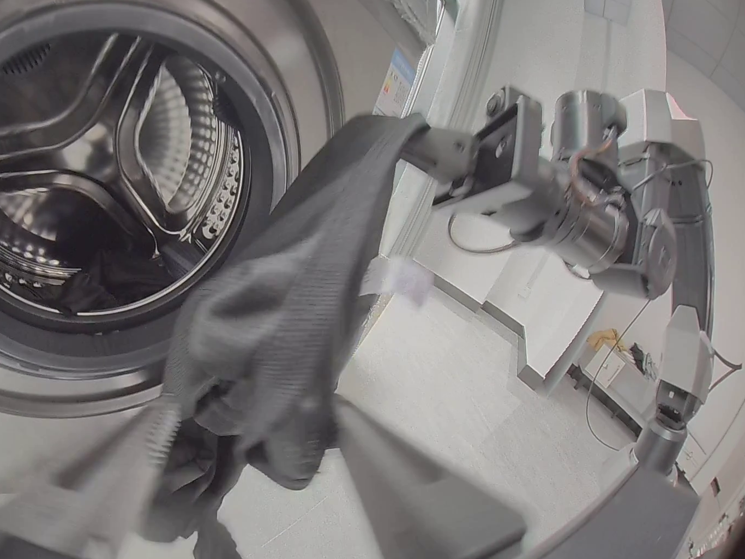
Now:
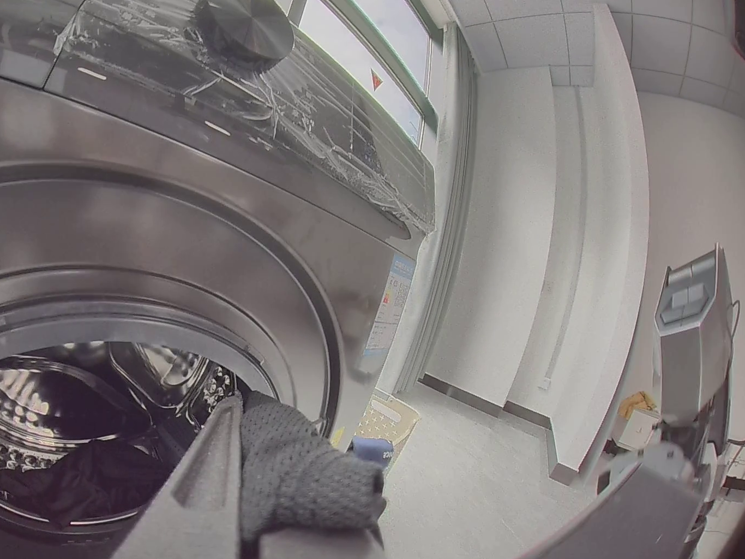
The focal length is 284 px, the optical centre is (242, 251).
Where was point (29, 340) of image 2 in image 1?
[74, 21]
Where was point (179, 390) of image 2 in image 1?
[183, 215]
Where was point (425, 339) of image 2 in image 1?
[417, 225]
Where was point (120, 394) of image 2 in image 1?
[128, 215]
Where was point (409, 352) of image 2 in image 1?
[400, 233]
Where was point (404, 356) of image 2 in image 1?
[395, 236]
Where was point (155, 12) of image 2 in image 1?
out of view
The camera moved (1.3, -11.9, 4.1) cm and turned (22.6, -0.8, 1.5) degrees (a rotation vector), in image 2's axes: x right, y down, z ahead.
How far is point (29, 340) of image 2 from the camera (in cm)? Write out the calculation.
Same point in image 1: (74, 21)
Lens distortion: too large to triangulate
Depth by eye ~ 12.0 cm
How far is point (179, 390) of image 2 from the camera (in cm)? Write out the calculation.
Same point in image 1: (183, 215)
Lens distortion: too large to triangulate
Depth by eye ~ 52.5 cm
